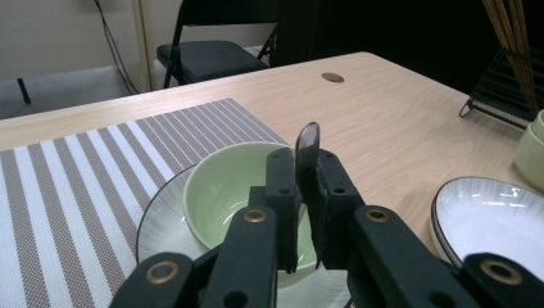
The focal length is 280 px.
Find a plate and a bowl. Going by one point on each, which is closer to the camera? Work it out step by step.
Plate: at (488, 213), depth ~ 30.5 cm
Bowl: at (529, 154), depth ~ 37.1 cm
Compare the depths: 30.5 < 37.1
Closer: plate
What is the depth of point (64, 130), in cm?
33.4
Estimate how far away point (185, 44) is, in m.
1.217
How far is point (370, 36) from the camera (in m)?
1.375
